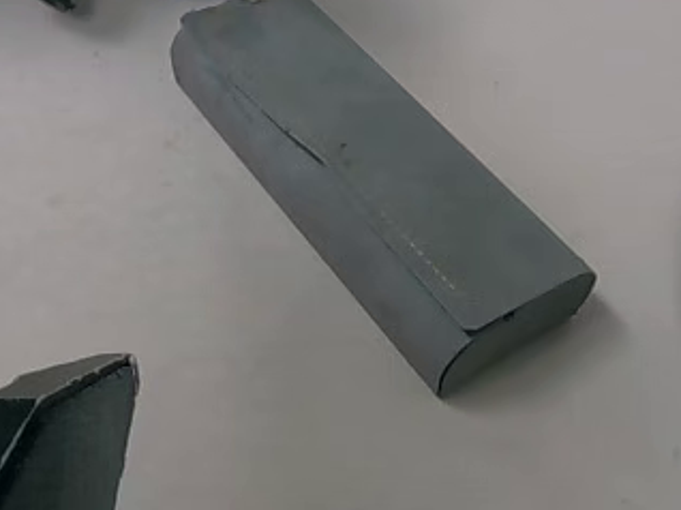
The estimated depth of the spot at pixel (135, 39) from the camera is 32 centimetres.
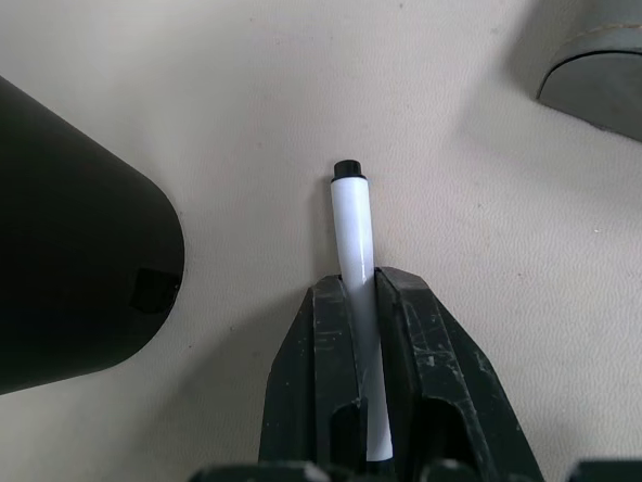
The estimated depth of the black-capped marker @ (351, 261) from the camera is 10 centimetres.
